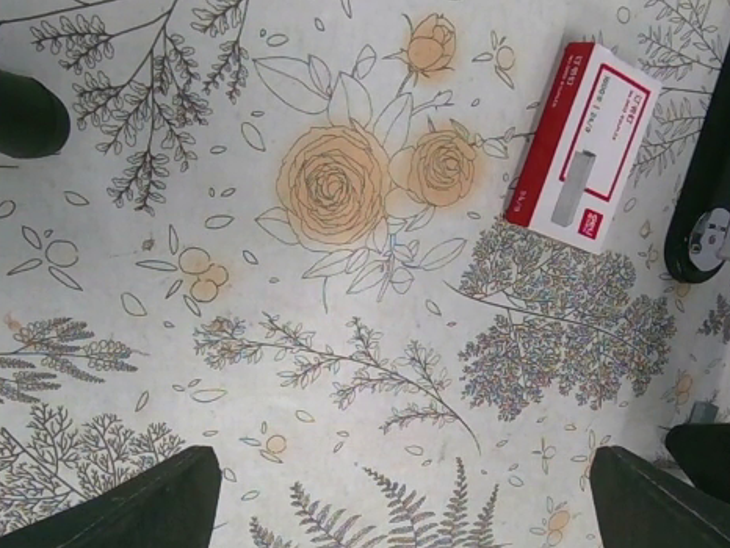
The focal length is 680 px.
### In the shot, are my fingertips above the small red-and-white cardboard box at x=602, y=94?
No

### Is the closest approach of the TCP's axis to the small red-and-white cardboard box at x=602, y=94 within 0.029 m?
No

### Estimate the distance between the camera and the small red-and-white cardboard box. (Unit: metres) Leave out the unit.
0.240

